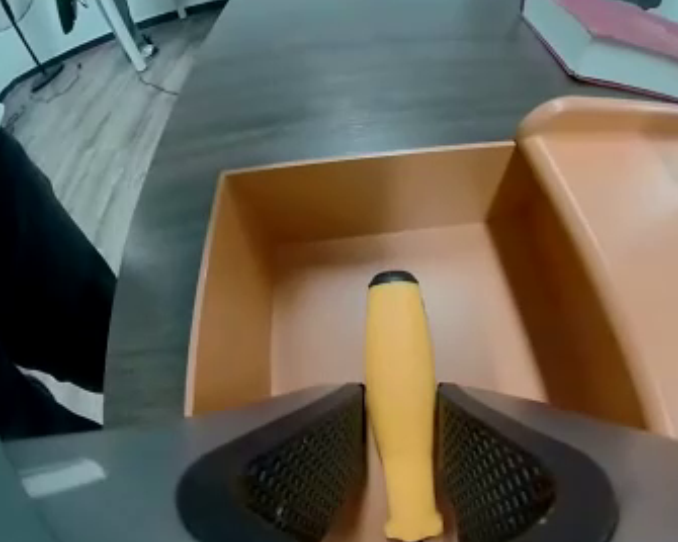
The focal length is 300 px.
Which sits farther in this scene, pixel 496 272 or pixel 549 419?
pixel 496 272

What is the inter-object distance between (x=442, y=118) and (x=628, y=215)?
0.483 feet

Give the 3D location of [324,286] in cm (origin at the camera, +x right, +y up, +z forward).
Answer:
(-0.6, -0.7, 14.0)

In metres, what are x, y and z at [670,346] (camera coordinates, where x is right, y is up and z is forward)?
(0.085, -0.023, 0.051)

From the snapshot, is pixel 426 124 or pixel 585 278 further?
pixel 426 124

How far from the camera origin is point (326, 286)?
0.459ft

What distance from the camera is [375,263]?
0.459 feet

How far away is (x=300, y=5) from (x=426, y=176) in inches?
13.96

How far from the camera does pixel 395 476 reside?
4.17 inches

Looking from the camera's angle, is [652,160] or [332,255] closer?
[652,160]

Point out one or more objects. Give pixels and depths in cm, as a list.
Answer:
- screwdriver (399, 381): 10.5 cm
- container (239, 276): 11.3 cm

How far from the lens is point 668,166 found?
0.070 metres

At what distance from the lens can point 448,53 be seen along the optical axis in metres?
0.219

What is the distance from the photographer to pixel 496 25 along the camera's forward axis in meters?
0.243

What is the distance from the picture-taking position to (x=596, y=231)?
0.067 meters

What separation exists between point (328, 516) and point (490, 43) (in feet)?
1.198

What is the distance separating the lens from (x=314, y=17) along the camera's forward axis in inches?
10.95

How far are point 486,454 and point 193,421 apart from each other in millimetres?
78
